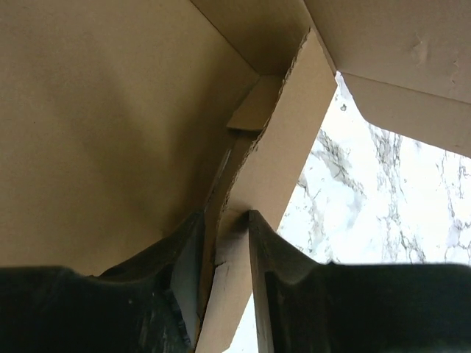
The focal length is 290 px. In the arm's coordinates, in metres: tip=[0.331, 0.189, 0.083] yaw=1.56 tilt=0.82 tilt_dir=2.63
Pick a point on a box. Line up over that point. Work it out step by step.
Box: at (149, 112)
Where the gripper would land: (226, 216)
Error right in the image ≈ -0.029 m
Error up in the image ≈ 0.054 m
Image right, in the arm's axes = (cos(yaw), sin(yaw)) = (cos(1.56), sin(1.56)) = (0.011, 1.000)
Image up, in the arm's axes = (-sin(yaw), cos(yaw)) = (-1.000, 0.011)
Move = error right * image right + error up * image up = -0.029 * (0.011, 1.000) + 0.054 * (-1.000, 0.011) = (-0.054, -0.028) m
New position = tip + move = (0.331, 0.189) + (-0.054, -0.028) = (0.277, 0.161) m
Distance to move = sqrt((-0.054)^2 + (-0.028)^2) = 0.061 m
Lined up before moving (within 0.02 m)? 0.061 >= 0.02, so no
